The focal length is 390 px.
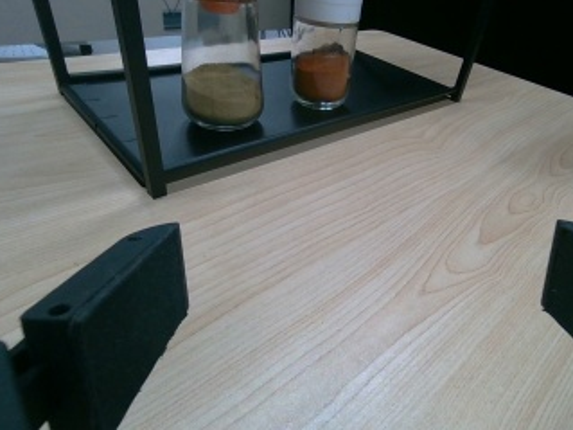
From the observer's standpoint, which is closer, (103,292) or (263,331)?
(103,292)

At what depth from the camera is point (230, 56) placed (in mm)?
338

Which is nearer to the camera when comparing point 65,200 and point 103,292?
point 103,292

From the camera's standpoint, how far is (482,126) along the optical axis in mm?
471

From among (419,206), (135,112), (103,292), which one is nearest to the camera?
(103,292)

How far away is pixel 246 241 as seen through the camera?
0.279m

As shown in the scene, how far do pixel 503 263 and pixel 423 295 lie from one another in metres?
0.080

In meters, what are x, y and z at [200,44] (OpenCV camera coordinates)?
(-0.071, -0.143, 0.334)

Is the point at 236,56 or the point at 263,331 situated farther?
the point at 236,56

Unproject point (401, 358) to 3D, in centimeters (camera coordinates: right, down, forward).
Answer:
(6.4, 7.9, 21.0)

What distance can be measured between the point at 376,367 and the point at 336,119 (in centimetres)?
27.7

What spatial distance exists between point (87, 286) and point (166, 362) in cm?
15.0

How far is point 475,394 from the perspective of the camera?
0.194 metres

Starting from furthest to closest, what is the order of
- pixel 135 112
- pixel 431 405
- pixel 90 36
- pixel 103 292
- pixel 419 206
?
1. pixel 90 36
2. pixel 419 206
3. pixel 135 112
4. pixel 431 405
5. pixel 103 292

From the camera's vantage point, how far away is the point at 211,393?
0.192m

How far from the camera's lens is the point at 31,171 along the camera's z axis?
12.92 inches

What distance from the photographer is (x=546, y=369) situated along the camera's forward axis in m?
0.206

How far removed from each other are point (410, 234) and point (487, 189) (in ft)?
0.390

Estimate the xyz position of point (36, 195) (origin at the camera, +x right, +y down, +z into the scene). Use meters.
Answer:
(-0.183, -0.015, 0.305)

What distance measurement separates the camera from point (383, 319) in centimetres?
23.0

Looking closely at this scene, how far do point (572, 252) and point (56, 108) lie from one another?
18.33 inches

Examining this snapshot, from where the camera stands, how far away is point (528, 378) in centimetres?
20.2
